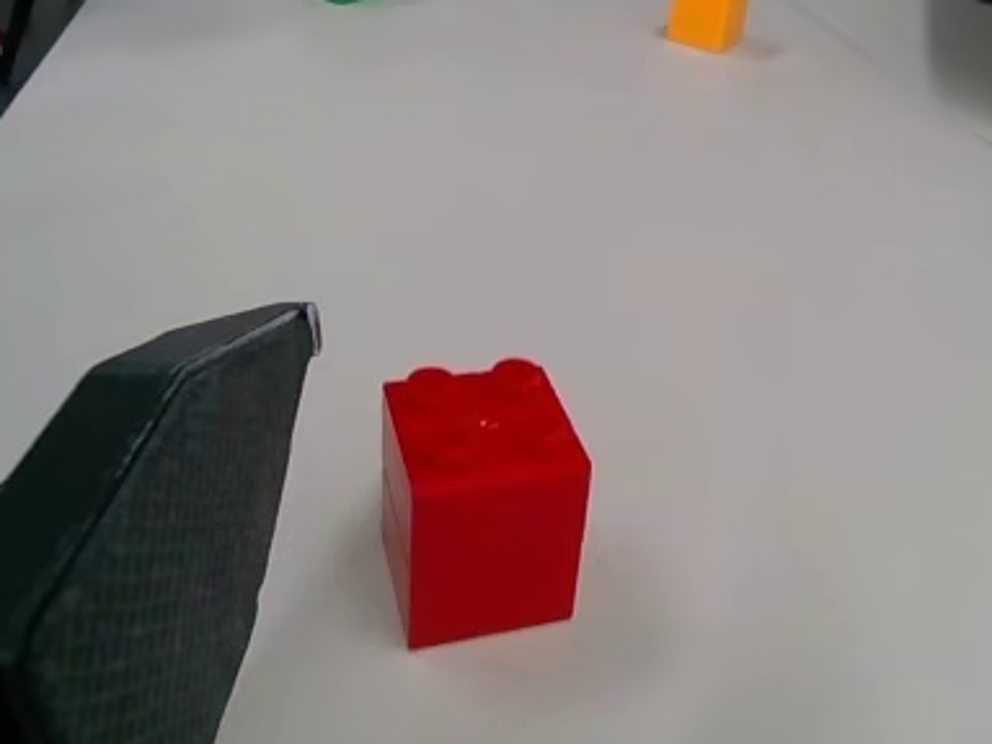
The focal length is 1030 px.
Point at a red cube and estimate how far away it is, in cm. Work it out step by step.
Position in the image: (481, 497)
Edge pixels: (483, 371), (492, 634)
Apparent size = sqrt((492 - 483)**2 + (634 - 371)**2) = 263 px
Actual size ~ 5.0 cm
Distance = focal length * actual size / apparent size = 1030 * 5.0 / 263 = 19.6 cm
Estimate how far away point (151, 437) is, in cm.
6.7
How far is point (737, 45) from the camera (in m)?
0.560
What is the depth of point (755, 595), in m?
0.208
